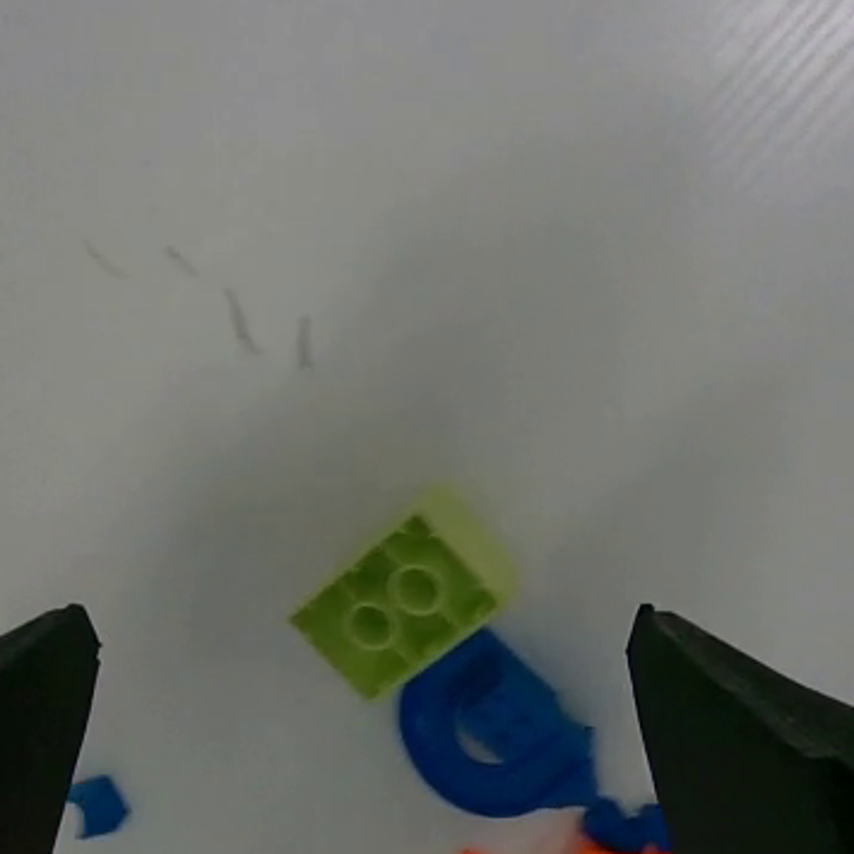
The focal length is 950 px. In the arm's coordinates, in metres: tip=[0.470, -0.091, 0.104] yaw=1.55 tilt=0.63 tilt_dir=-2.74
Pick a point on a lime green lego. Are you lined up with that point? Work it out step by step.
Lime green lego: at (436, 576)
Where the gripper would land if lowered straight down: (477, 486)
Error right in the picture ~ -0.006 m
Error up in the picture ~ -0.017 m
Picture right, in the arm's axes = (cos(yaw), sin(yaw)) = (cos(1.55), sin(1.55)) = (0.021, 1.000)
Picture up, in the arm's axes = (-sin(yaw), cos(yaw)) = (-1.000, 0.021)
Move = error right * picture right + error up * picture up = -0.006 * (0.021, 1.000) + (-0.017) * (-1.000, 0.021) = (0.017, -0.006) m
New position = tip + move = (0.470, -0.091) + (0.017, -0.006) = (0.487, -0.097) m
Distance to move = sqrt(0.017**2 + (-0.006)**2) = 0.018 m
Lined up (within 0.02 m)? 0.018 < 0.02, so yes
